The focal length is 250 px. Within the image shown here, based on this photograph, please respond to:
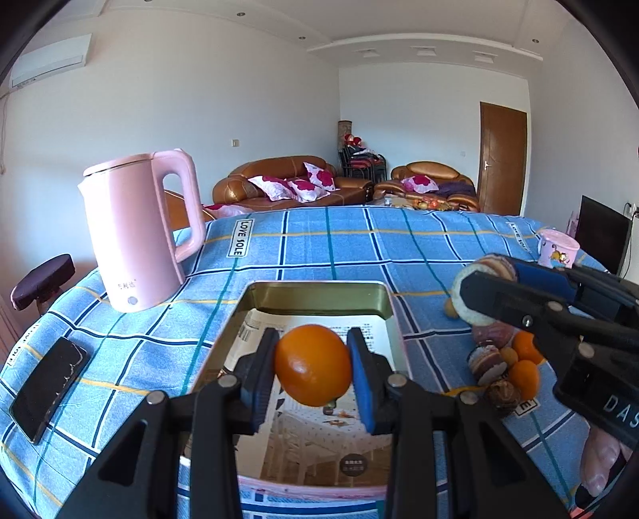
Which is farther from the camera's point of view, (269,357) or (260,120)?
(260,120)

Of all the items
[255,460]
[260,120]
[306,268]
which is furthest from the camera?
[260,120]

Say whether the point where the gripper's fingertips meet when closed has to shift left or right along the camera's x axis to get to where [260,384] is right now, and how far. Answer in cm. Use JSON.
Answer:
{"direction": "left", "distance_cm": 1.8}

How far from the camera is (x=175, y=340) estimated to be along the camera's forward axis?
238 millimetres

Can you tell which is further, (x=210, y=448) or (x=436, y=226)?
(x=436, y=226)

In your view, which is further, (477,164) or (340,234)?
(477,164)

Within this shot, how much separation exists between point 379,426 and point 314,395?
0.116 feet

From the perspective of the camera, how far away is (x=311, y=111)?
325.5 centimetres

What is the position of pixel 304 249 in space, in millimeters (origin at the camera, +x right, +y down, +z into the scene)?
(-14, -38, 397)

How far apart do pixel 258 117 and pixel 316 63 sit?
5.930 feet

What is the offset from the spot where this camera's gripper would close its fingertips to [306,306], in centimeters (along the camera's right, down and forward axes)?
(-0.6, 0.2, 14.5)

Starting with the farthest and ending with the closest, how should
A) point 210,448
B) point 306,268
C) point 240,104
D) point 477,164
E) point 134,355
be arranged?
point 477,164 → point 240,104 → point 306,268 → point 134,355 → point 210,448

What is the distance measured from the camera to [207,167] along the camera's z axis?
86.96 inches

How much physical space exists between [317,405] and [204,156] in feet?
8.678

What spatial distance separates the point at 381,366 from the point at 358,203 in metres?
3.175

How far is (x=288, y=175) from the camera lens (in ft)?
9.104

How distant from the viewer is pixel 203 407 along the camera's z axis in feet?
0.202

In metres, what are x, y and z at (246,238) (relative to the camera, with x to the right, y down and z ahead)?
(-0.117, -0.062, 0.419)

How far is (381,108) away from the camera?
11.414 ft

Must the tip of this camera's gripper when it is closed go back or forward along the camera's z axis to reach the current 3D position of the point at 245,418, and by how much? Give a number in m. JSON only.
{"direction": "back", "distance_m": 0.066}

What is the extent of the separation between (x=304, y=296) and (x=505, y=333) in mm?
219

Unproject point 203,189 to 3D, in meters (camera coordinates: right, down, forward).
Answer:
(-1.128, -0.874, 2.253)

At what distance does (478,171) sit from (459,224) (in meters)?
3.931

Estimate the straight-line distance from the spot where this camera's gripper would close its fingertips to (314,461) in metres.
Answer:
0.094

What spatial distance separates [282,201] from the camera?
7.099 ft

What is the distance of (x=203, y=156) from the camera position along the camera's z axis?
6.985 ft

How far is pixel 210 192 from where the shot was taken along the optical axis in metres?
2.327
